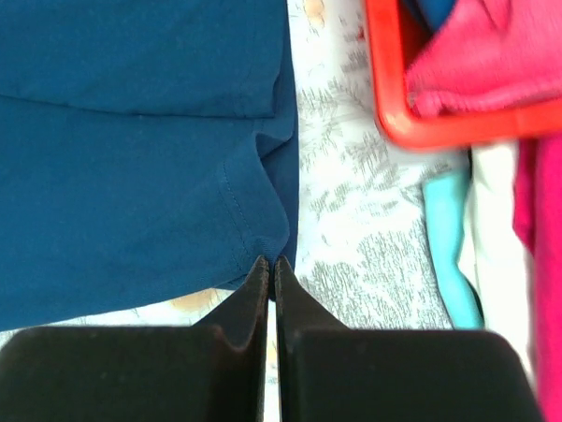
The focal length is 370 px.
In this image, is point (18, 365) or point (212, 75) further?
point (212, 75)

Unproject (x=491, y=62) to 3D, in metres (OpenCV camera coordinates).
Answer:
(0.097, -0.069, 0.171)

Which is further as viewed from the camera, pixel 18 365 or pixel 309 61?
pixel 309 61

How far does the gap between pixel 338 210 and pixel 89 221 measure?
6.40 inches

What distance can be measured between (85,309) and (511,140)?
10.59 inches

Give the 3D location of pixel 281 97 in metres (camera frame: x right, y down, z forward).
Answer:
(0.001, -0.070, 0.228)

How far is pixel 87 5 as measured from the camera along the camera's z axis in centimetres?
23.3

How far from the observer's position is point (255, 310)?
9.0 cm

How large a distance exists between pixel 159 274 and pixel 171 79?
0.12m

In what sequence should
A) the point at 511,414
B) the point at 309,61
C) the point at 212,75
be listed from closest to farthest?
the point at 511,414 → the point at 212,75 → the point at 309,61

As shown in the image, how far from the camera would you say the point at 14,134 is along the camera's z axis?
246 millimetres

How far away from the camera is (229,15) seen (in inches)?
8.99

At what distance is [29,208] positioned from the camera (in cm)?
23.9

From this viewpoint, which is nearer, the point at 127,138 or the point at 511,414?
the point at 511,414

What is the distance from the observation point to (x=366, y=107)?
0.24 metres

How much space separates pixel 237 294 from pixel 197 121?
0.16 meters

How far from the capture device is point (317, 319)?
84 mm

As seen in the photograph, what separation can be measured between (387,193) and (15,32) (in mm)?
265

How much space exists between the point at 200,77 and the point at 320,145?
8.7 centimetres

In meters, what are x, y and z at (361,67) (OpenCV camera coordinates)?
(0.052, -0.093, 0.241)

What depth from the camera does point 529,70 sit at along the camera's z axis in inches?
6.52

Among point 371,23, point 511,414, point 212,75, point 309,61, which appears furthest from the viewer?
point 309,61

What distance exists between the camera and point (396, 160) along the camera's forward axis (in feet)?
0.80
